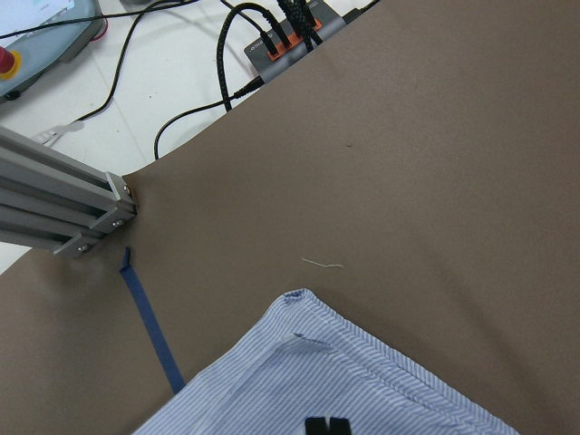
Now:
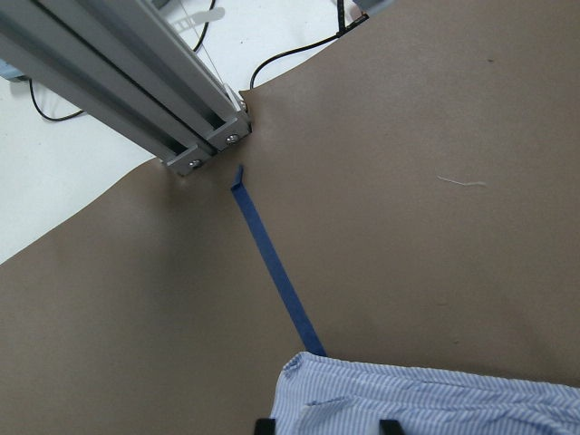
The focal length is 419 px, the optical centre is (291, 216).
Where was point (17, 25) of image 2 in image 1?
out of view
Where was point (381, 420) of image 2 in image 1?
out of view
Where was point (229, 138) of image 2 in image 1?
[114, 223]
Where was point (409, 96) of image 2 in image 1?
[280, 178]
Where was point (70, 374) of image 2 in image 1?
out of view
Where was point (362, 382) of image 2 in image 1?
out of view
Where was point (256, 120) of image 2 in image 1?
[142, 202]
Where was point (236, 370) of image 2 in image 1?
out of view
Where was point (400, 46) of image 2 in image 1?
[272, 128]
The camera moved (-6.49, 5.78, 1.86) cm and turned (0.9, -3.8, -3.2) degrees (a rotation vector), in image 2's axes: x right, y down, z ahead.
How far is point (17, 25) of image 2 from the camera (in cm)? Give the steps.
Same point in image 1: out of view, so can't triangulate
Estimated depth ≈ 17.2 cm
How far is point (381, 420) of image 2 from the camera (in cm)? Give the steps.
Same point in image 1: out of view, so can't triangulate
Estimated depth ≈ 21.5 cm
